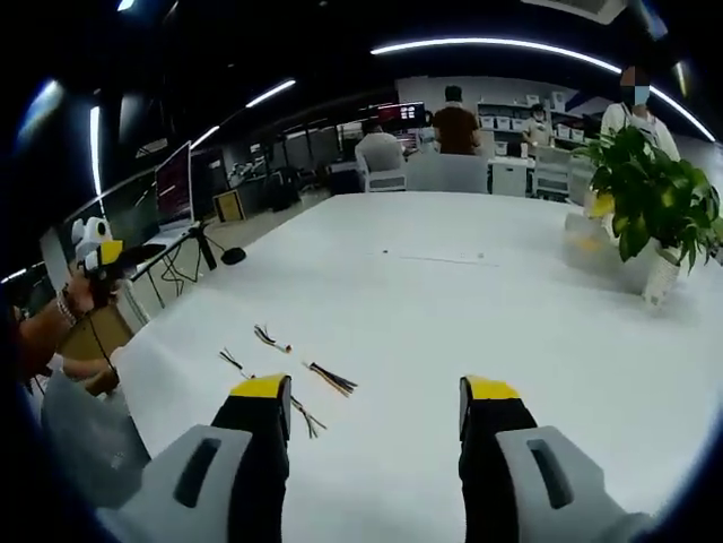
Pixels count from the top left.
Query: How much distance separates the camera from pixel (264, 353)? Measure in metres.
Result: I'd say 0.313 m.
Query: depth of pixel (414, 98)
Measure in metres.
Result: Around 4.146 m.
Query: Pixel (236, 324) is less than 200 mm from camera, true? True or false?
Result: False.
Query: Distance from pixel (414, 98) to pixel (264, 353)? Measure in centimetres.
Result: Looks like 563.1 cm.
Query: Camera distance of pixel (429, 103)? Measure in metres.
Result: I'd estimate 4.099 m.
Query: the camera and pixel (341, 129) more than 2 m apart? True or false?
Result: True.
